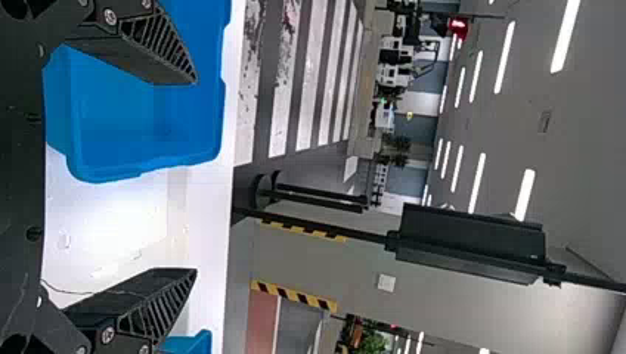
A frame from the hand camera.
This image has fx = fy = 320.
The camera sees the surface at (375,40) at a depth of 7.1m.
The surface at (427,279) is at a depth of 2.4m.
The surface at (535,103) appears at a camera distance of 4.2m.
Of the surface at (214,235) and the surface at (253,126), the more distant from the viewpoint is the surface at (253,126).
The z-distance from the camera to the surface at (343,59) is 5.0m.
